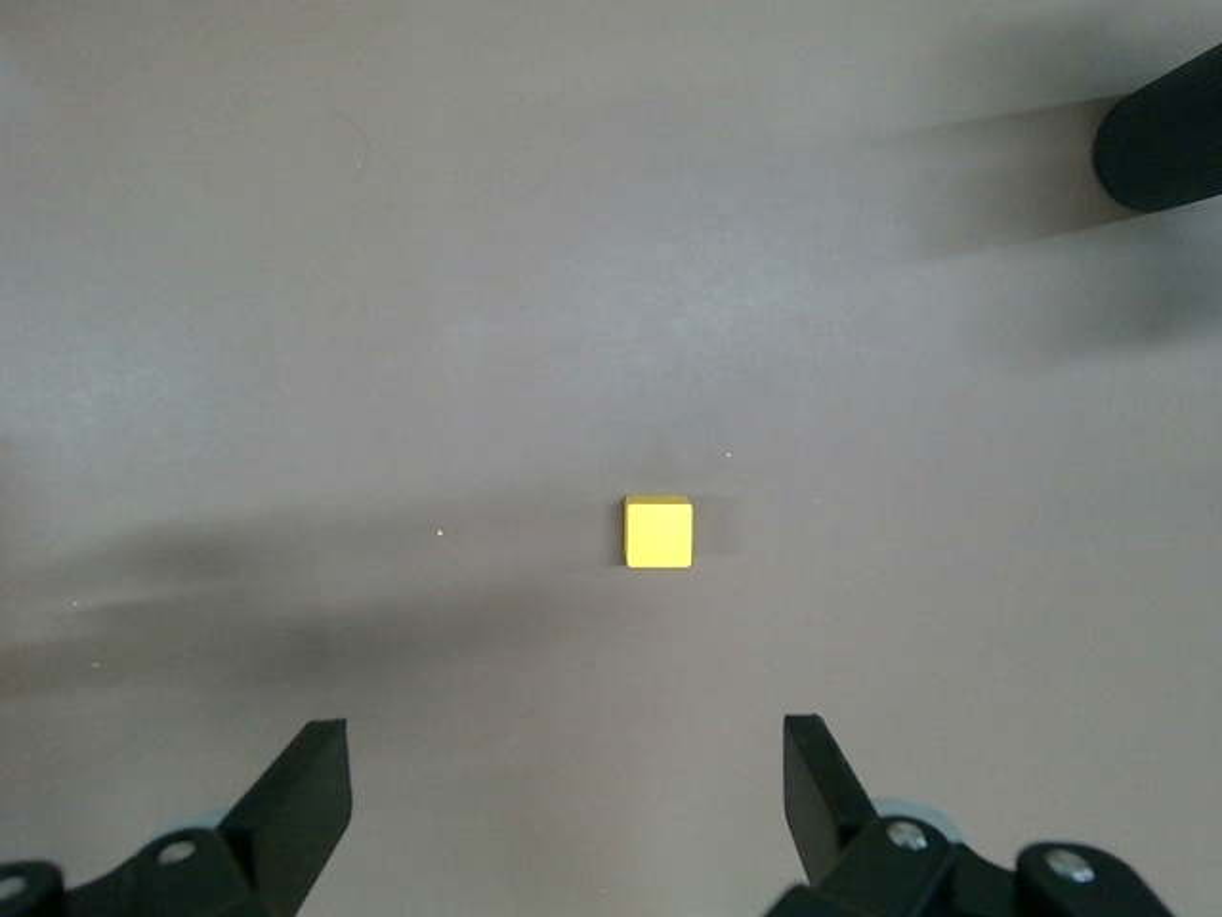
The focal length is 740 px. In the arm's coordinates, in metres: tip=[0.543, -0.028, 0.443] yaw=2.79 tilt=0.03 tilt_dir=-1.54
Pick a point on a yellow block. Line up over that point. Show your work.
Yellow block: at (659, 520)
Where the gripper would land: (603, 485)
Error right in the image ≈ 0.044 m
Error up in the image ≈ -0.023 m
Image right, in the arm's axes = (cos(yaw), sin(yaw)) = (cos(2.79), sin(2.79)) = (-0.939, 0.344)
Image up, in the arm's axes = (-sin(yaw), cos(yaw)) = (-0.344, -0.939)
Move = error right * image right + error up * image up = 0.044 * (-0.939, 0.344) + (-0.023) * (-0.344, -0.939) = (-0.033, 0.037) m
Target = tip + move = (0.543, -0.028) + (-0.033, 0.037) = (0.510, 0.009) m
Distance to move = sqrt((-0.033)^2 + 0.037^2) = 0.050 m
Lined up before moving (within 0.02 m)? 0.050 >= 0.02, so no
